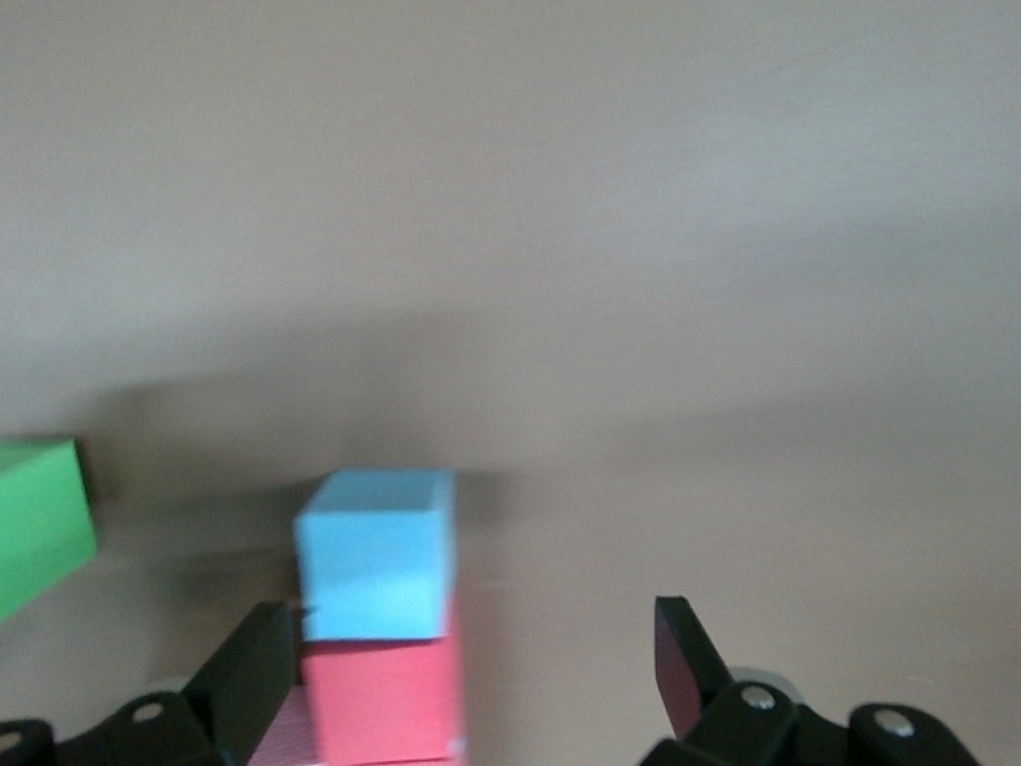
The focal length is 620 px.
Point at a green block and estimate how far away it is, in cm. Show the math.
Location: (40, 521)
Opposite edges: (48, 438), (48, 588)
Apparent size = 588 - 438 = 150 px
Actual size ≈ 7.4 cm
Depth = focal length × actual size / apparent size = 620 × 7.4 / 150 = 30.6 cm
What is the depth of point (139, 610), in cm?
33.7
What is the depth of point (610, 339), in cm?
31.4
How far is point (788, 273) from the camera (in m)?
0.309
